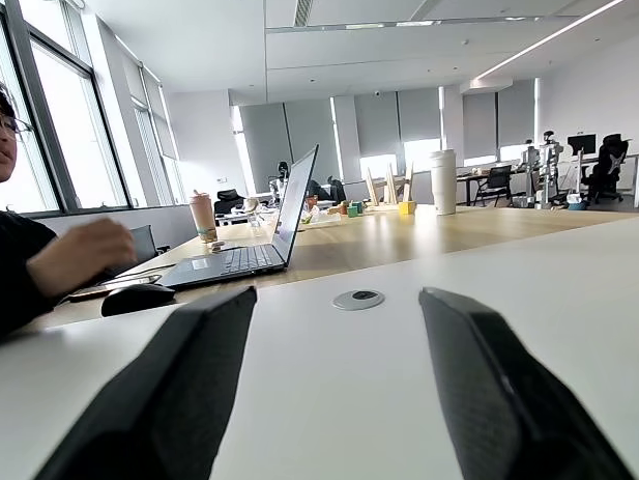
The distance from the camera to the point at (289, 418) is 18.7 cm.
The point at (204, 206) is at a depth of 110.5 cm.
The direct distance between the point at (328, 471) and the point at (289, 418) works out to 4.5 cm.
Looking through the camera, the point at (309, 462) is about 15.5 cm away.
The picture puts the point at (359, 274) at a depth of 45.2 cm.
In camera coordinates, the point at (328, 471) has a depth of 14.8 cm.
